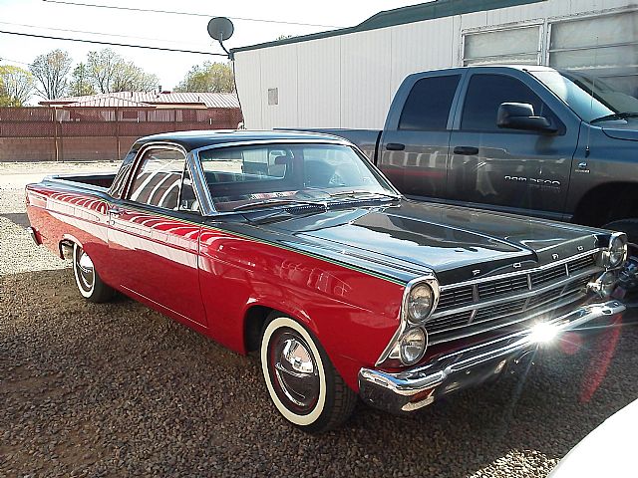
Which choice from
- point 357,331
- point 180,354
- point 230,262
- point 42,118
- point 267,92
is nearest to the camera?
point 357,331

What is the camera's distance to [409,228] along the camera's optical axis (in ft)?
11.6

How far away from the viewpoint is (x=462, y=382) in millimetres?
2783

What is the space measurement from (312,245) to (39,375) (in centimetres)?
211

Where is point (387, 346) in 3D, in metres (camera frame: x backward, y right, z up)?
(-2.66, 0.29, -0.45)

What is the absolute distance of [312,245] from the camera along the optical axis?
10.3 ft

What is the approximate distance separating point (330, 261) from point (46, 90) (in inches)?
2771

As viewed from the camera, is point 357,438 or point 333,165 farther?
point 333,165

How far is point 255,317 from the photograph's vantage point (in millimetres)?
3475

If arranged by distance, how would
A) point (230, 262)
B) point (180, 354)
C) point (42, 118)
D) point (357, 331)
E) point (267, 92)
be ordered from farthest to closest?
point (42, 118) → point (267, 92) → point (180, 354) → point (230, 262) → point (357, 331)

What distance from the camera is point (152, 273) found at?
4.22 metres

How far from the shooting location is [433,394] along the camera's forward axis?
271cm

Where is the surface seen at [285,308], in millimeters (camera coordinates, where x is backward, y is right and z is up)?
(-3074, -163, -337)

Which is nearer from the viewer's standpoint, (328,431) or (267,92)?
(328,431)

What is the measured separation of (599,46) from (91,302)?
6.78 m

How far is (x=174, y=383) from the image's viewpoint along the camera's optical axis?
152 inches

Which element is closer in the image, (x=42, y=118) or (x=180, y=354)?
(x=180, y=354)

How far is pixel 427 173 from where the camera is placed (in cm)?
588

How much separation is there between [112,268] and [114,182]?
0.66 metres

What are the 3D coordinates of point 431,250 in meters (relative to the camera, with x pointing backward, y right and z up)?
(-3.05, 0.54, -0.06)

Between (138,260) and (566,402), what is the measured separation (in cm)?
288

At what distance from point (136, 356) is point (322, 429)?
66.8 inches

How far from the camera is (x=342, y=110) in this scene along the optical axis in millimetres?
11844
